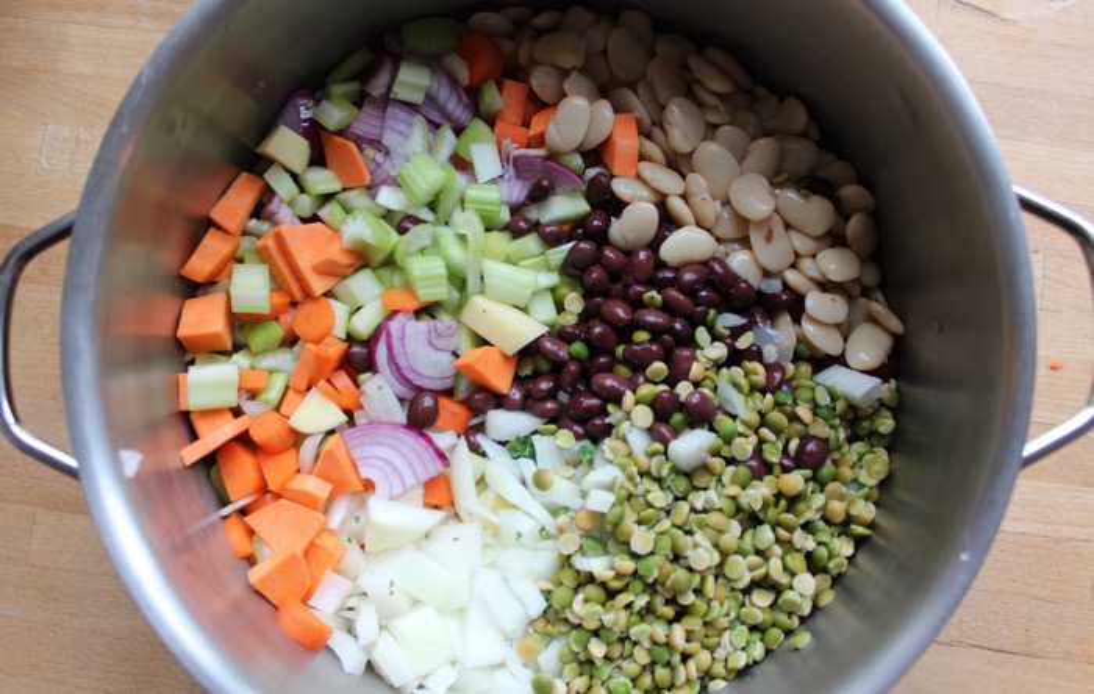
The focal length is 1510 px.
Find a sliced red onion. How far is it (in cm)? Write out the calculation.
Pixel: (394, 457)
Edges: (343, 440), (444, 469)
Apparent span = √((444 − 343)² + (469 − 440)²) = 105 px
Actual span ≈ 4.0 cm
Depth = focal length × actual span / apparent span = 1510 × 4.0 / 105 = 57.5 cm
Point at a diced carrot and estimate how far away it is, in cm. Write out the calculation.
Pixel: (286, 525)
Edges: (244, 519), (324, 527)
Apparent span = √((324 − 244)² + (527 − 519)²) = 80 px
Actual span ≈ 3.0 cm
Depth = focal length × actual span / apparent span = 1510 × 3.0 / 80 = 56.6 cm
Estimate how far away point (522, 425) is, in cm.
58.7
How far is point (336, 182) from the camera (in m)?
0.586
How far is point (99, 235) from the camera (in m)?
0.511
